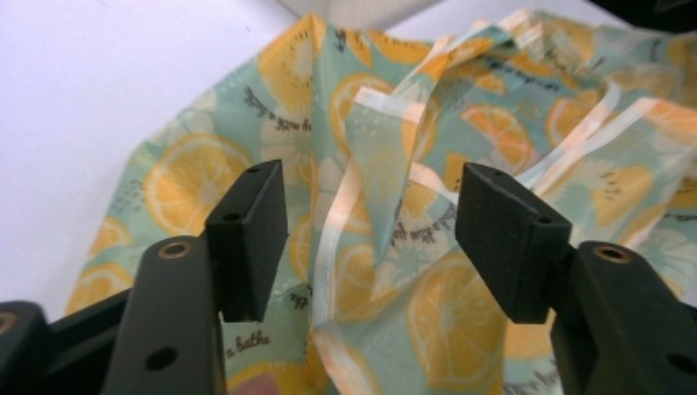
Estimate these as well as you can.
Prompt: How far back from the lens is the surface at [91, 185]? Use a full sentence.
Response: The z-distance from the camera to the surface at [91, 185] is 17.5 centimeters.

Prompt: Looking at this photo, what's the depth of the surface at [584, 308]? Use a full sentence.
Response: As far as I can tell, the surface at [584, 308] is 6.6 centimeters from the camera.

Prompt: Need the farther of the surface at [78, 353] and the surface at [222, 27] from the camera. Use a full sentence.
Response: As for the surface at [78, 353] and the surface at [222, 27], the farther away is the surface at [222, 27].

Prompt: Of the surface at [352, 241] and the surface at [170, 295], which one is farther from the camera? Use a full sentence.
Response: Comparing the surface at [170, 295] with the surface at [352, 241], the object at greater depth is the surface at [352, 241].

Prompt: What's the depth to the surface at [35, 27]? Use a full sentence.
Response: From the viewpoint of this photo, the surface at [35, 27] is 22.0 centimeters away.

